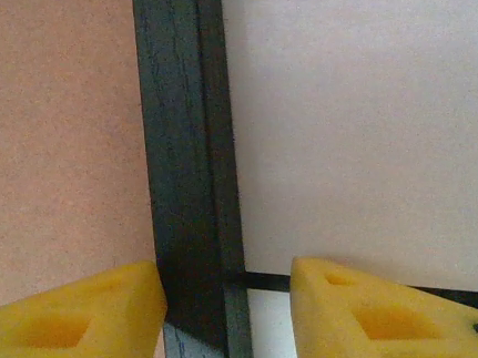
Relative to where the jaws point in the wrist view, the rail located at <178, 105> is 3.3cm up.
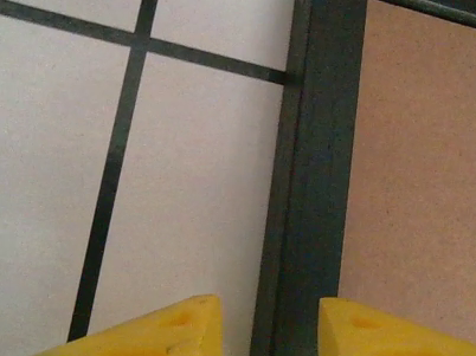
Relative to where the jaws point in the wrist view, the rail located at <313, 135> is 2.4cm up.
